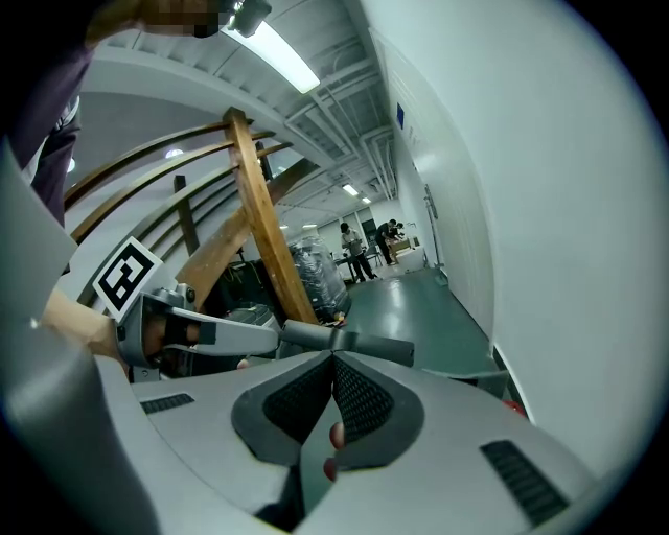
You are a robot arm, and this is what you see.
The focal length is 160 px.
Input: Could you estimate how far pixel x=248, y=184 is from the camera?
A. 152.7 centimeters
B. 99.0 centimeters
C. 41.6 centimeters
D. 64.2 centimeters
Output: B
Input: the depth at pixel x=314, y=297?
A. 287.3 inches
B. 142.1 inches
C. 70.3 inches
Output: C
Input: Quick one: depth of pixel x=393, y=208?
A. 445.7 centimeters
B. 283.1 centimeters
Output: A
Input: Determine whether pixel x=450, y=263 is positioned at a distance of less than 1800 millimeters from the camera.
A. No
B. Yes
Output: B
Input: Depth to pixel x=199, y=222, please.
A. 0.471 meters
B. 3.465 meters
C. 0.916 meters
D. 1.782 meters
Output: D
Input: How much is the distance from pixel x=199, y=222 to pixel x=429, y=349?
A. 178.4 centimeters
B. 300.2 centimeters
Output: B
